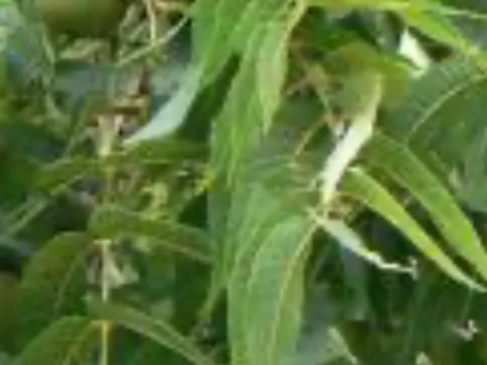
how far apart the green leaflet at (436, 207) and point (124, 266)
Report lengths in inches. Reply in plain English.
The direct distance between the green leaflet at (436, 207) and point (124, 266) works out to 12 inches.

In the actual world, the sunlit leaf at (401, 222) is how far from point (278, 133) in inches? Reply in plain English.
Measured in 3D, the distance from the sunlit leaf at (401, 222) to point (278, 133) is 5 inches.

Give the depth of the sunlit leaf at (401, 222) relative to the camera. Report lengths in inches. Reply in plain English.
The sunlit leaf at (401, 222) appears at a camera distance of 42 inches.

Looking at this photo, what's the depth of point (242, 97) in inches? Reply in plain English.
The camera sees point (242, 97) at a depth of 45 inches.

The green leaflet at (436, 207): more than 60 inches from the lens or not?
nope

